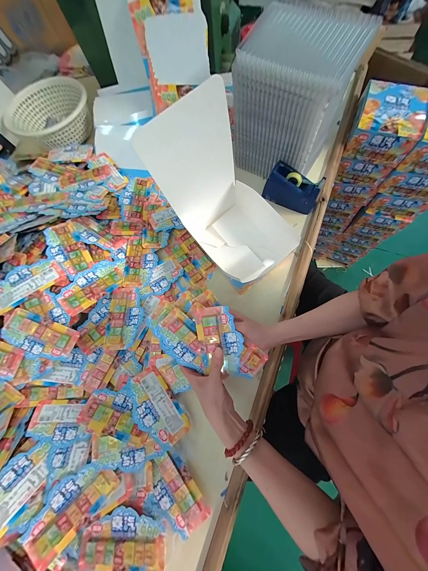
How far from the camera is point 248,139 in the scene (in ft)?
1.67

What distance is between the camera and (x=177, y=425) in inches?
15.95

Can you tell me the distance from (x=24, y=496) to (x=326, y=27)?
38.41 inches

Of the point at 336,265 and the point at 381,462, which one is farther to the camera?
the point at 336,265

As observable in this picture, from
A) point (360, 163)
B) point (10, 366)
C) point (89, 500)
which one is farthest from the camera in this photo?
point (360, 163)

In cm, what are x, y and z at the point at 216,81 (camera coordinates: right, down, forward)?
(0.4, -26.4, 26.7)

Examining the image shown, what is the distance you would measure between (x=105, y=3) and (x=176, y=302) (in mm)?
739

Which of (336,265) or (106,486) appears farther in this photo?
(336,265)

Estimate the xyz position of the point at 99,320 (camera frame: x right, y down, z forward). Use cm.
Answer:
(-26.8, 8.2, 48.1)

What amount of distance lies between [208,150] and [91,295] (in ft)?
1.29

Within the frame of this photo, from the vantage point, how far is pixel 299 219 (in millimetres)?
548

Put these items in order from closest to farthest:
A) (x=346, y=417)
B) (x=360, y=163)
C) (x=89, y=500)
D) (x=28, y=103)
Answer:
(x=346, y=417)
(x=89, y=500)
(x=360, y=163)
(x=28, y=103)

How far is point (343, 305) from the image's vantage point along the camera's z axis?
37.4cm

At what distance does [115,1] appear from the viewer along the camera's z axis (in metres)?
0.48

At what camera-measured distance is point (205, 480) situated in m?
0.39

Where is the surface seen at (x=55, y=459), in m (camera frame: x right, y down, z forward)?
(-0.297, 0.326, 0.386)

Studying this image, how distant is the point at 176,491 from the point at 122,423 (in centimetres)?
15.3

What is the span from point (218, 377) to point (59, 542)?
362mm

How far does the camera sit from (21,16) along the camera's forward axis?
0.75 metres

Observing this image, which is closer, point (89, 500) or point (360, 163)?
point (89, 500)

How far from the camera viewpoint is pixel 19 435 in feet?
1.30

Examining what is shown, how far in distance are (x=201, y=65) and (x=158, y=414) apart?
0.81 meters

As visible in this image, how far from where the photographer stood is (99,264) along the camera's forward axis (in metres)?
0.51
